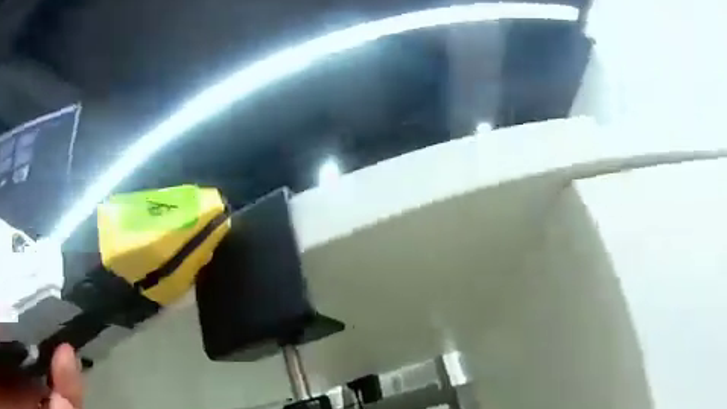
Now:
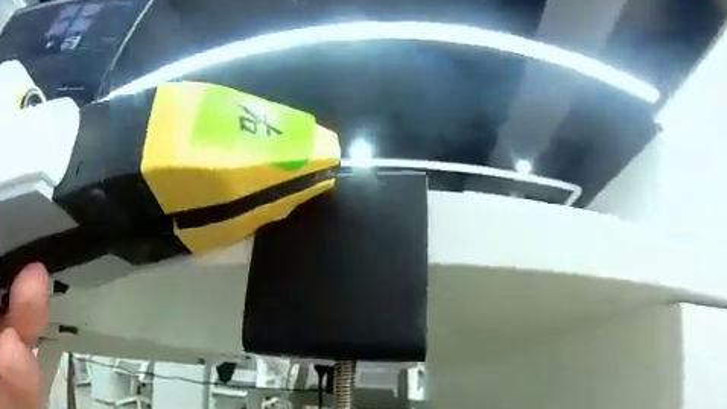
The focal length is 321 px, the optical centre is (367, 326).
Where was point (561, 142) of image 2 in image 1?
[511, 89]
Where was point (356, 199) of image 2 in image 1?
[248, 226]
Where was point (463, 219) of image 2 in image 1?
[329, 203]
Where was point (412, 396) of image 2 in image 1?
[456, 382]
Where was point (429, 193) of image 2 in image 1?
[292, 199]
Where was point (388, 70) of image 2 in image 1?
[323, 89]
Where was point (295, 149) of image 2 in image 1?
[188, 213]
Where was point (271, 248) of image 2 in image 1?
[207, 281]
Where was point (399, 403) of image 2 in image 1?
[446, 394]
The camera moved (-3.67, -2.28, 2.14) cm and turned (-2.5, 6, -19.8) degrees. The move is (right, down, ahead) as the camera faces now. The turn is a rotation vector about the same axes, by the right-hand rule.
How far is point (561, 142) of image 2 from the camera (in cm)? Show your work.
In image 1: (511, 89)
Lens distortion: too large to triangulate
Depth ≈ 232.2 cm
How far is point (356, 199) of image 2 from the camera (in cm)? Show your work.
In image 1: (248, 226)
Lens distortion: too large to triangulate
Depth ≈ 8.2 cm
